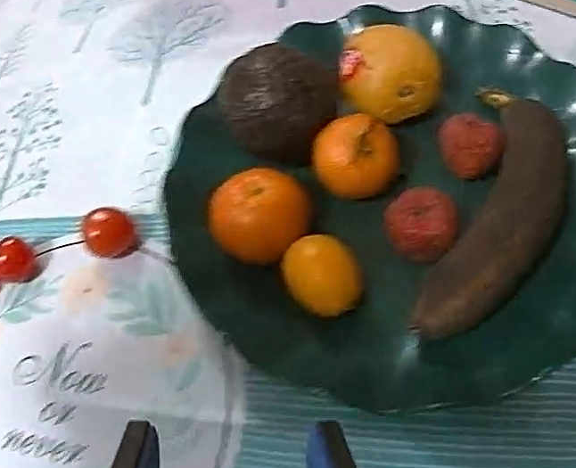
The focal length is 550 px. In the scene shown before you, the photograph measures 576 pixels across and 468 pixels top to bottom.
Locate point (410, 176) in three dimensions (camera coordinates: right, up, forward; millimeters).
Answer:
(60, 29, 263)

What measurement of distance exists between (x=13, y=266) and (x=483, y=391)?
0.801ft

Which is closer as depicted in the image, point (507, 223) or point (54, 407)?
point (507, 223)

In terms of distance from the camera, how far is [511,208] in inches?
8.52

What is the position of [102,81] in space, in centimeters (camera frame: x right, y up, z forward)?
(-12.9, 11.2, 36.4)

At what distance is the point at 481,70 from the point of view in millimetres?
287

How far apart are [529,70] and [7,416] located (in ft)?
1.10

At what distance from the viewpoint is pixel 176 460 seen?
0.721 feet

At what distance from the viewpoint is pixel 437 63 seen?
0.853 ft

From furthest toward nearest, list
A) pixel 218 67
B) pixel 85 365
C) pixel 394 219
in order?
pixel 218 67
pixel 85 365
pixel 394 219

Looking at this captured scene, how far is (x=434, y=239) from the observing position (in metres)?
0.22

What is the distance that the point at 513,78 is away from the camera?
0.911ft

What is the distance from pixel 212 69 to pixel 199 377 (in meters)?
0.20

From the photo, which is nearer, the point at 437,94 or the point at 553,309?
the point at 553,309

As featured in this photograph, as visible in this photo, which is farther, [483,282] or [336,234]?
[336,234]

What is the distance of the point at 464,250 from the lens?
21.4 cm

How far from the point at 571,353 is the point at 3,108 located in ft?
1.35

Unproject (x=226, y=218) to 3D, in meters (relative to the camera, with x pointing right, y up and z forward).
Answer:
(-0.027, 0.007, 0.240)

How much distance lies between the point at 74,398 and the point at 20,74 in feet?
0.95

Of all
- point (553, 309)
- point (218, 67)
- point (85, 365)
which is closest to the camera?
point (553, 309)

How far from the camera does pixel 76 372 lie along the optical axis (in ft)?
0.82

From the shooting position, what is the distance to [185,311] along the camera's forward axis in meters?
0.26

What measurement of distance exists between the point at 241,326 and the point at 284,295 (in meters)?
0.03
